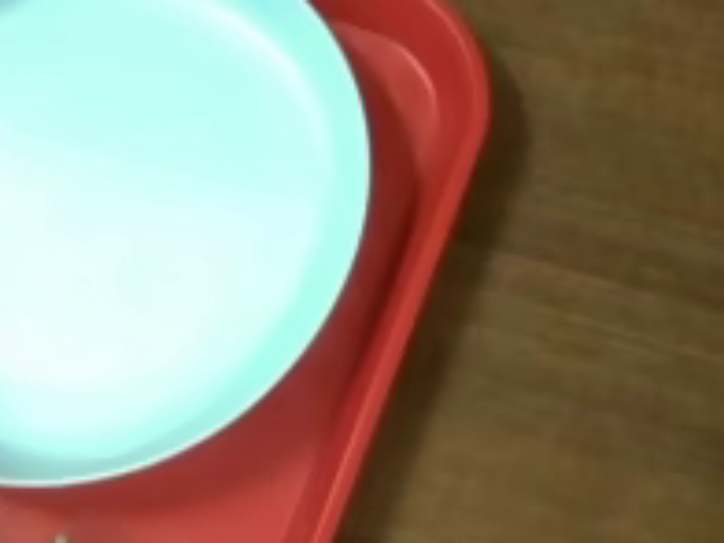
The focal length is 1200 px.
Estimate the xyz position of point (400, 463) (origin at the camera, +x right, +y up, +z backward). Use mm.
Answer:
(11, -56, -344)

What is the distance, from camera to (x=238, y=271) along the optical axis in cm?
36.3

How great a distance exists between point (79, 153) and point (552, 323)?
0.157 meters

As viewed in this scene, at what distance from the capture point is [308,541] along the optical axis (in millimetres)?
330

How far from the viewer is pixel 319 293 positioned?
0.344 meters

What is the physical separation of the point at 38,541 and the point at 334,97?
0.158 m

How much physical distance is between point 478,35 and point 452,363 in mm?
110

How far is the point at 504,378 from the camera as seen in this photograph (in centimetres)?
35.2

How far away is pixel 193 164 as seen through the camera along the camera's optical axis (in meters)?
0.377

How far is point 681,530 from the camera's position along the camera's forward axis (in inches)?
13.07

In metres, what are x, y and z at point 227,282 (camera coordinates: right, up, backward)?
(-0.041, -0.004, -0.362)

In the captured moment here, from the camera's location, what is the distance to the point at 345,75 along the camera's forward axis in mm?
364

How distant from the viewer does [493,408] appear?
0.349 meters

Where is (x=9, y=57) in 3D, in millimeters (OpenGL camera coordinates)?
(-116, 69, -397)

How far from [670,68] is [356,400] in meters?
0.145

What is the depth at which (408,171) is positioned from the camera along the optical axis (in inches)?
14.72
